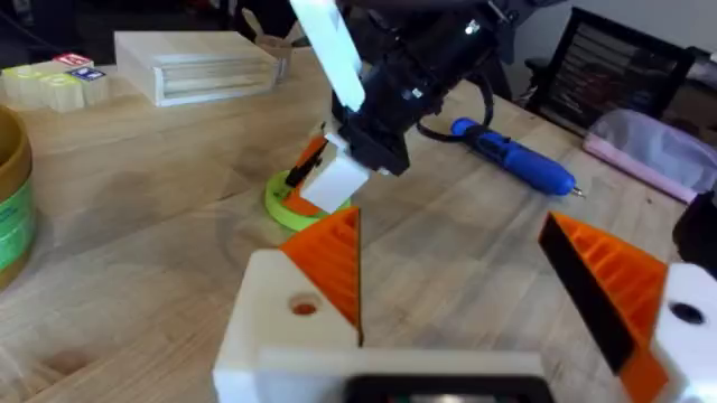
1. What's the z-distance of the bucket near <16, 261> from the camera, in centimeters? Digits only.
28.3
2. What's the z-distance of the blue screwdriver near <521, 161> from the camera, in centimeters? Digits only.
62.2
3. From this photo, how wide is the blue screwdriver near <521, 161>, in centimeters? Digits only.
4.2
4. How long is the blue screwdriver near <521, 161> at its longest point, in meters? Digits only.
0.239
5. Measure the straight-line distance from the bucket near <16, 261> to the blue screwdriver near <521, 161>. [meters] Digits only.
0.604
